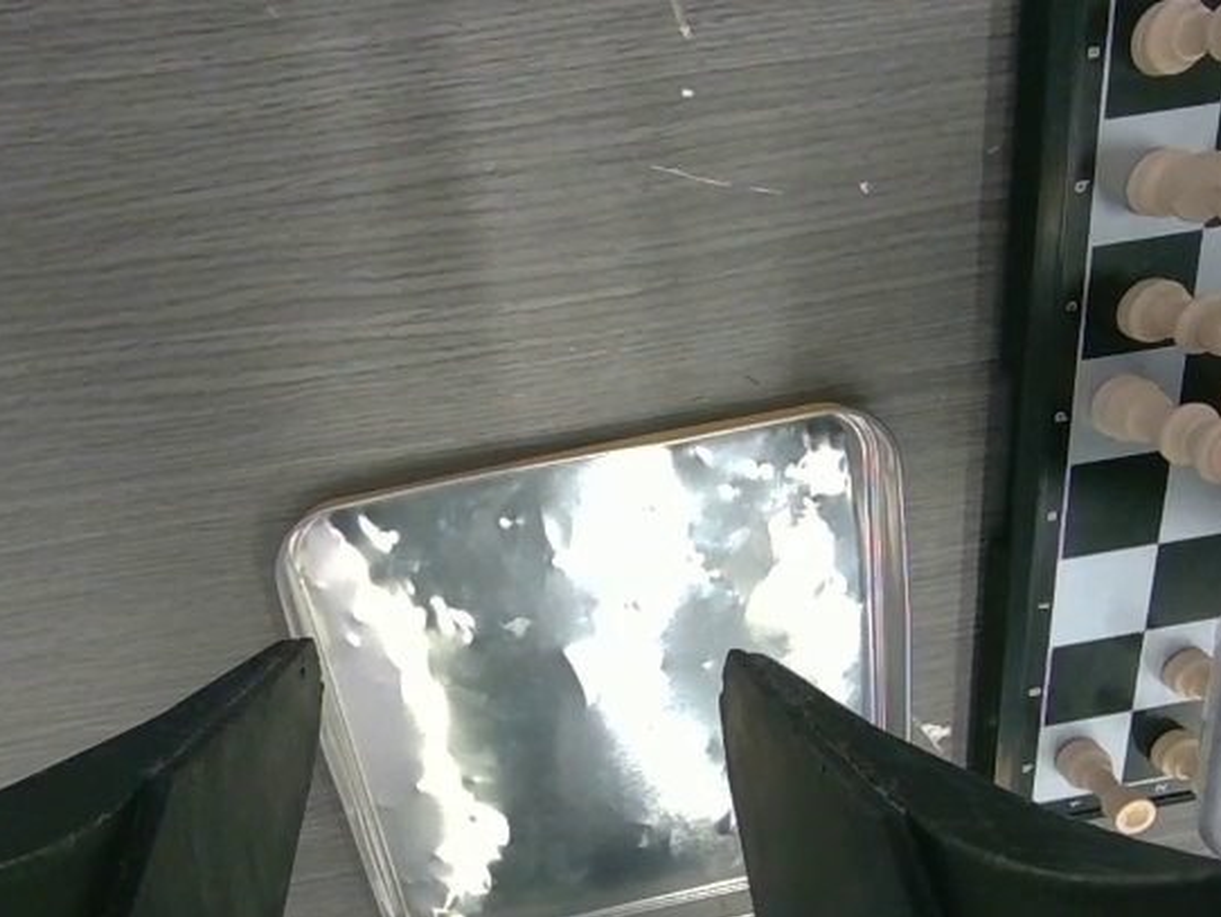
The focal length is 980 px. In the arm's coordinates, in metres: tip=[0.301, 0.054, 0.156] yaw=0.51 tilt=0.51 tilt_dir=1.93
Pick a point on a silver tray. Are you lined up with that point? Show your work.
Silver tray: at (523, 602)
Where the gripper would land: (476, 429)
Gap right in the image ≈ 0.014 m
Gap up in the image ≈ -0.056 m
Image right, in the arm's axes = (cos(yaw), sin(yaw)) = (cos(0.51), sin(0.51)) = (0.873, 0.488)
Image up, in the arm's axes = (-sin(yaw), cos(yaw)) = (-0.488, 0.873)
Move = gap right × image right + gap up × image up = 0.014 × (0.873, 0.488) + (-0.056) × (-0.488, 0.873) = (0.040, -0.042) m
Target = tip + move = (0.301, 0.054) + (0.040, -0.042) = (0.341, 0.012) m
Length of the move = √(0.040² + (-0.042)²) = 0.058 m
Lined up (within 0.02 m)? 0.058 ≥ 0.02, so no
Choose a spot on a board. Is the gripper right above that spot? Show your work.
Board: at (1127, 553)
Where the gripper would land: (476, 429)
Gap right in the image ≈ 0.201 m
Gap up in the image ≈ -0.039 m
Image right, in the arm's axes = (cos(yaw), sin(yaw)) = (cos(0.51), sin(0.51)) = (0.873, 0.488)
Image up, in the arm's axes = (-sin(yaw), cos(yaw)) = (-0.488, 0.873)
Move = gap right × image right + gap up × image up = 0.201 × (0.873, 0.488) + (-0.039) × (-0.488, 0.873) = (0.195, 0.064) m
Target = tip + move = (0.301, 0.054) + (0.195, 0.064) = (0.496, 0.118) m
Length of the move = √(0.195² + 0.064²) = 0.205 m
Lined up (within 0.02 m)? 0.205 ≥ 0.02, so no
